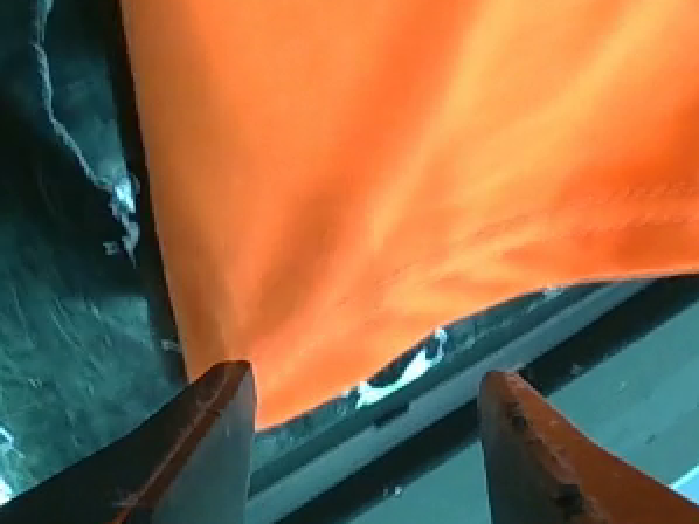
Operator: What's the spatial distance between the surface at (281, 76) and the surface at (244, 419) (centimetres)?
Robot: 5.1
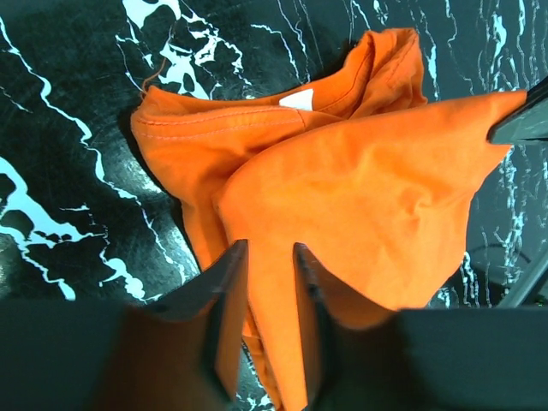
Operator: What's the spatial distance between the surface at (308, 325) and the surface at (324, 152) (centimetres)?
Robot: 12.2
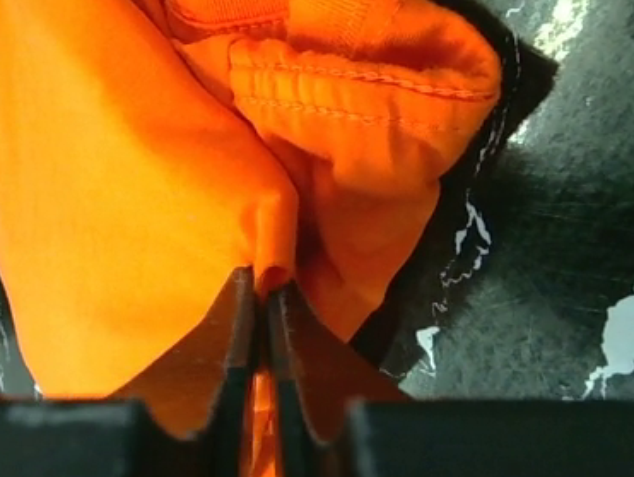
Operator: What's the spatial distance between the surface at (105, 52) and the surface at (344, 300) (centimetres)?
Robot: 8.8
